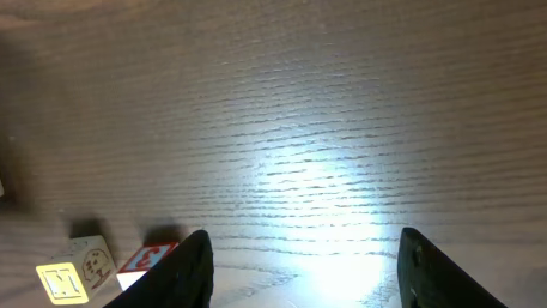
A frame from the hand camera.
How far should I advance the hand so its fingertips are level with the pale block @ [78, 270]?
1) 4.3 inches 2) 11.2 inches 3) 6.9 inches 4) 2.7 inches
1) 4.3 inches
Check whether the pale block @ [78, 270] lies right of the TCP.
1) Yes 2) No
2) No
